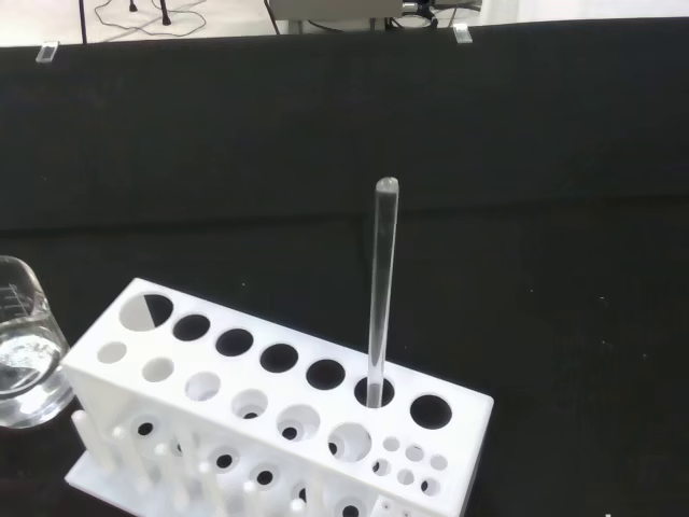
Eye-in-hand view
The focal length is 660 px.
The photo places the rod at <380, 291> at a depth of 26.4 centimeters.
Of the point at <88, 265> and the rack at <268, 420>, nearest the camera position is the rack at <268, 420>.
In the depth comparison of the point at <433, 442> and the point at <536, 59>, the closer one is the point at <433, 442>.
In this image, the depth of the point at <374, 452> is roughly 32.4 centimeters.
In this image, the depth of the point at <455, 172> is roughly 62.6 centimeters.
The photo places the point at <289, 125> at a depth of 68.3 centimeters.
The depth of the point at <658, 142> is 65.8 centimeters.
